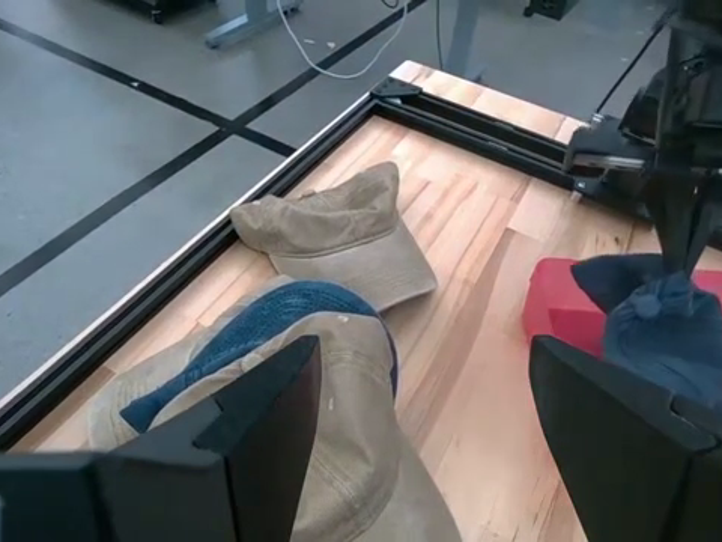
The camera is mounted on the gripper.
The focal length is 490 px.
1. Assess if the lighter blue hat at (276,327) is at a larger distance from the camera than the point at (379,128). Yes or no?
No.
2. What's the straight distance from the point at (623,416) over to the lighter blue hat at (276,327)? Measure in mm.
343
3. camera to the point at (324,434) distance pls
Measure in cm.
32.3
